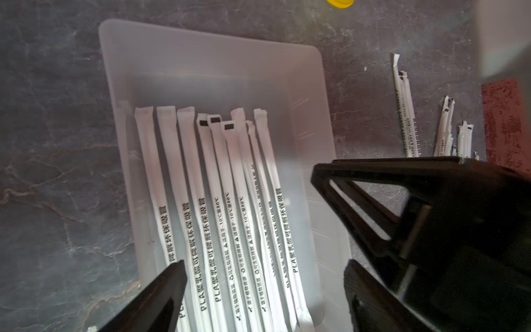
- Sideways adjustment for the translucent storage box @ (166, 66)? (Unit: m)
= 0.089 to the left
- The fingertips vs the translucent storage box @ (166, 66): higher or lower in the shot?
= lower
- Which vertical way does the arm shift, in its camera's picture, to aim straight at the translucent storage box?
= up
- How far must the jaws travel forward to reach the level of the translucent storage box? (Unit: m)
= 0.130
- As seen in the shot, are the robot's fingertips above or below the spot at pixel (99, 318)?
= above
